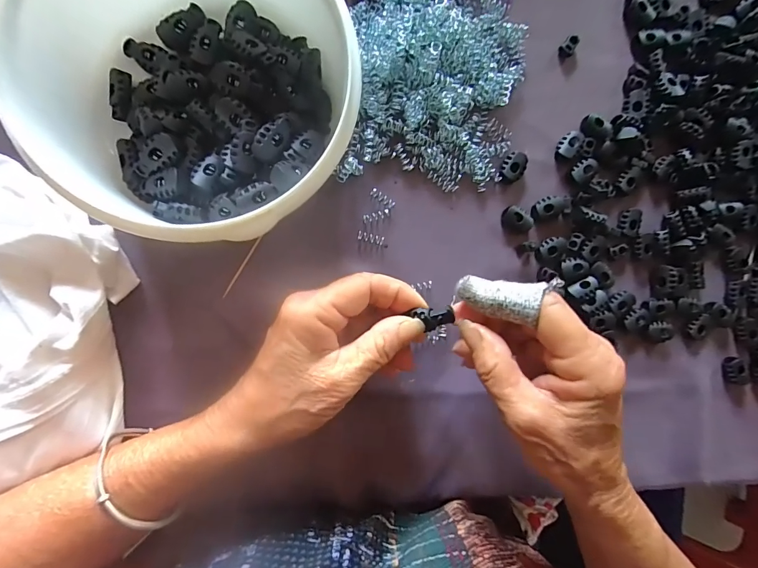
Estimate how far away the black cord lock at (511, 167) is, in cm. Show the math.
Edges: (513, 151), (513, 183)
Actual span ≈ 2.3 cm
Span in pixels = 183 − 151 = 32 px
Focal length ≈ 390 px
Depth = focal length × actual span ÷ span in pixels = 390 × 2.3 ÷ 32 = 28.0 cm
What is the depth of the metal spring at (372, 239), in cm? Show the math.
Edges: (357, 235), (387, 245)
Actual span ≈ 2.2 cm
Span in pixels = √((387 − 357)² + (245 − 235)²) = 32 px
Depth = focal length × actual span ÷ span in pixels = 390 × 2.2 ÷ 32 = 26.8 cm
